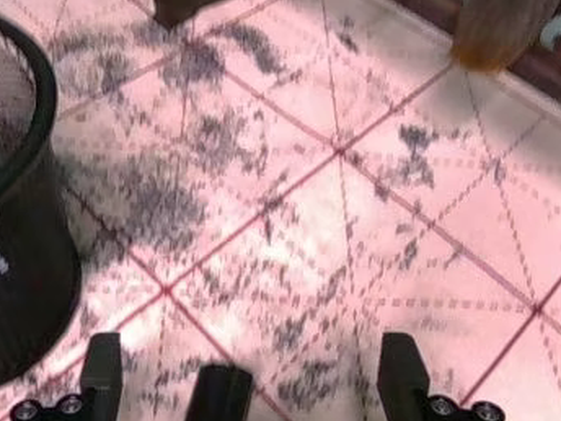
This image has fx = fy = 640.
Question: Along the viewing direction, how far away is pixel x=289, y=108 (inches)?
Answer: 12.0 inches

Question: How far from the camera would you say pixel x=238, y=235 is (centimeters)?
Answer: 26.0 centimeters

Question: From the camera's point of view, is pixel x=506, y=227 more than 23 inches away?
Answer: no

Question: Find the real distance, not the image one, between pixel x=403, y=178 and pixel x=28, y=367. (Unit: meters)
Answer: 0.171 meters

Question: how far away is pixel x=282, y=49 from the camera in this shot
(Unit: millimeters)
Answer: 330 millimeters

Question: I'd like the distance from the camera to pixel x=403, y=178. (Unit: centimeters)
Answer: 28.9 centimeters

